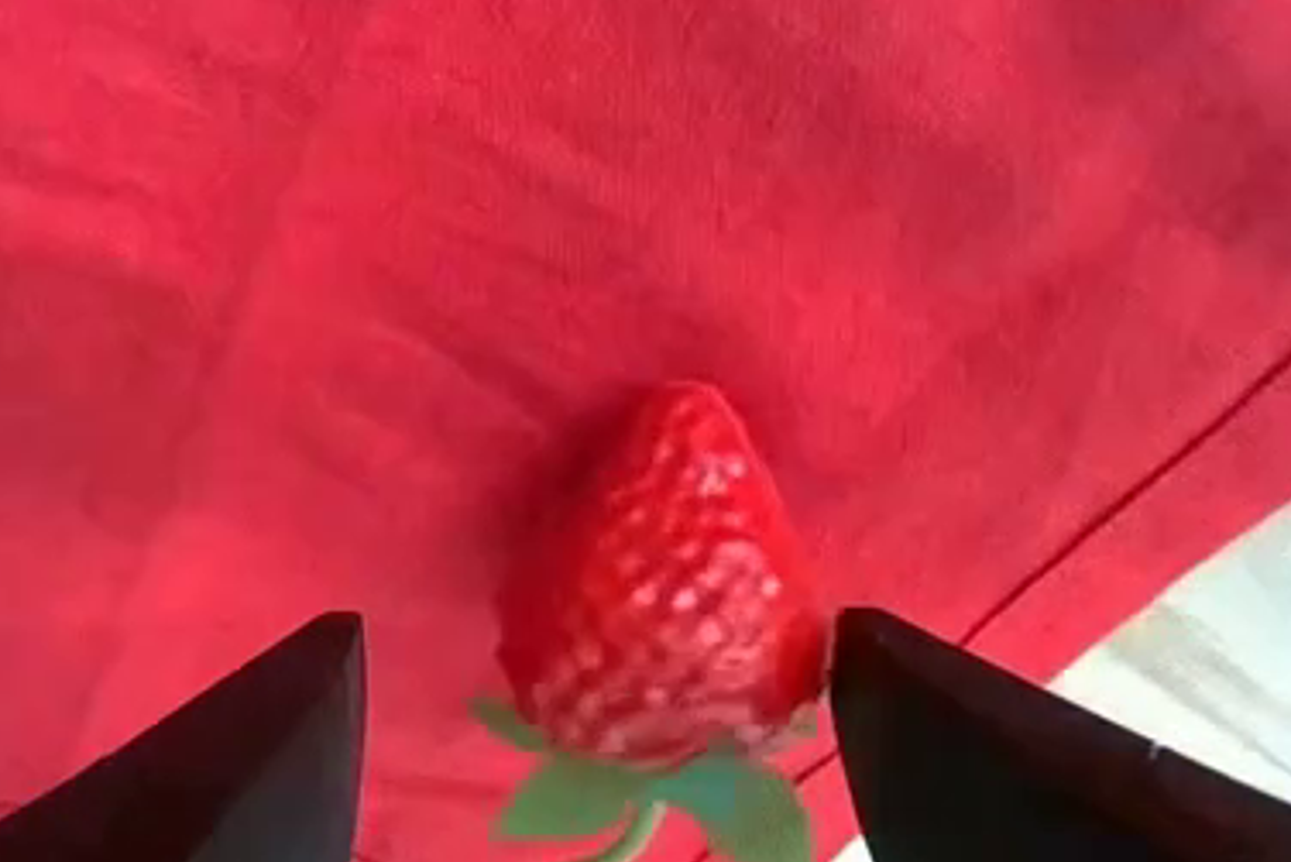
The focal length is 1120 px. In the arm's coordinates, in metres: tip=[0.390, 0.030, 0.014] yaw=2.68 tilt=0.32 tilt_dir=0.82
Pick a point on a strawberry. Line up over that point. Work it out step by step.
Strawberry: at (667, 633)
Where the gripper would land: (615, 653)
Offset right in the picture ≈ 0.004 m
Offset up in the picture ≈ 0.008 m
Picture right, in the arm's axes = (cos(yaw), sin(yaw)) = (cos(2.68), sin(2.68)) = (-0.895, 0.445)
Picture up, in the arm's axes = (-sin(yaw), cos(yaw)) = (-0.445, -0.895)
Move = offset right × picture right + offset up × picture up = 0.004 × (-0.895, 0.445) + 0.008 × (-0.445, -0.895) = (-0.007, -0.005) m
Goal = tip + move = (0.390, 0.030) + (-0.007, -0.005) = (0.383, 0.025) m
Distance to move = √((-0.007)² + (-0.005)²) = 0.009 m
Lined up already (within 0.02 m)? 0.009 < 0.02, so yes
